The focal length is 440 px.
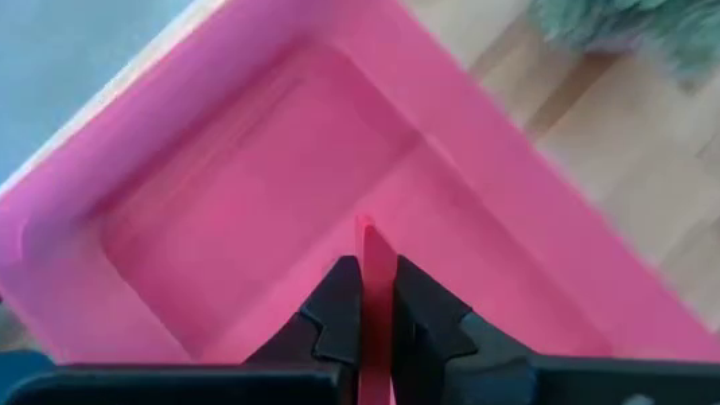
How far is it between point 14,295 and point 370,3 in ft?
0.595

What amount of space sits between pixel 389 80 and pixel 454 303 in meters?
0.169

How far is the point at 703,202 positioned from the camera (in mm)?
241

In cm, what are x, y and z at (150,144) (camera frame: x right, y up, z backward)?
(-10.4, 2.9, -21.0)

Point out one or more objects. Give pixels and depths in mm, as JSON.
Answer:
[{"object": "thin salmon-pink pencil", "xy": [374, 314], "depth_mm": 93}]

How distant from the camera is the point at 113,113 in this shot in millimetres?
173

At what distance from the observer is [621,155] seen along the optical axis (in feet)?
0.792

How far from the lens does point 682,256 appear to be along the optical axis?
239mm

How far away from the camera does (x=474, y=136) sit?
0.201 metres

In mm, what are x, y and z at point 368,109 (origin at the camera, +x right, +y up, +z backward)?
(4, 49, -233)

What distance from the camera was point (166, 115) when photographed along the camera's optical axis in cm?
20.0

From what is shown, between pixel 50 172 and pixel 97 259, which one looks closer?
pixel 50 172

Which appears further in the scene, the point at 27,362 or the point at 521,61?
the point at 521,61

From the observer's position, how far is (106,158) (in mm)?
194

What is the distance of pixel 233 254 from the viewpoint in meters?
0.224

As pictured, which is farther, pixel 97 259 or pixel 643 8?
pixel 97 259

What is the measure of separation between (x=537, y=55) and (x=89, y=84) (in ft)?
3.870

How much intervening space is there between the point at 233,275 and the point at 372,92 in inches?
4.77
